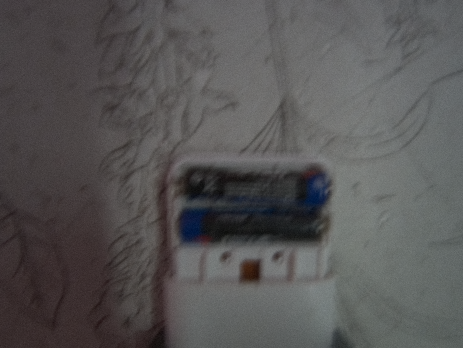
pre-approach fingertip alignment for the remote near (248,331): Right by 0.1 centimetres and up by 1.9 centimetres.
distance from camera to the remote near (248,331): 7.8 centimetres.
